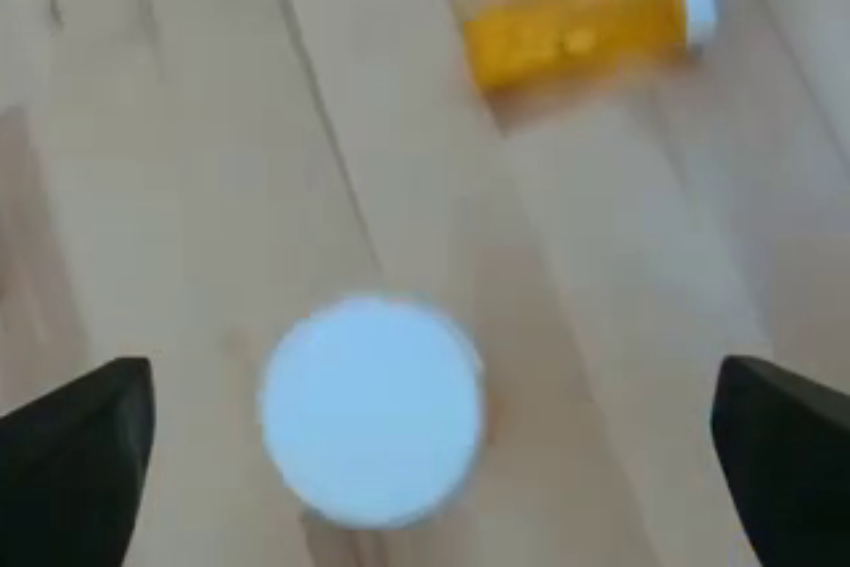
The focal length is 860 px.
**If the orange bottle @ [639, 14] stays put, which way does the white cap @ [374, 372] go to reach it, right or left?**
right

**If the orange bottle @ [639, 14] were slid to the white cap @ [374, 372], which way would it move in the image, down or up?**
down

